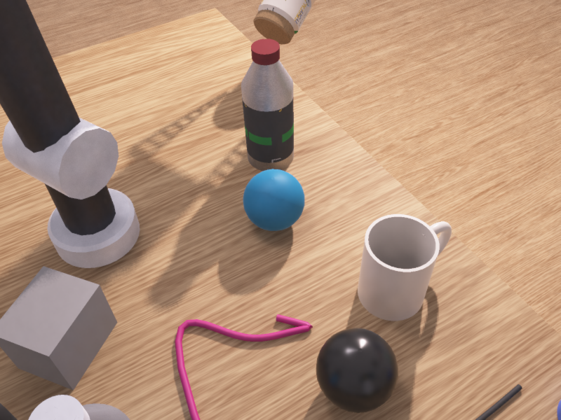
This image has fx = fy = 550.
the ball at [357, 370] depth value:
17.0 inches.
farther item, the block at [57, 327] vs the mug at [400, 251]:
The mug.
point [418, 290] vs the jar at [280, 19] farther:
The jar at [280, 19].
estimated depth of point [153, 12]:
107.1 inches.
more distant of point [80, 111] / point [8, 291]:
Point [80, 111].
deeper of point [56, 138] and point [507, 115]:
Point [507, 115].
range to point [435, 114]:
84.6 inches.
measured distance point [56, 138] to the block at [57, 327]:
6.3 inches.
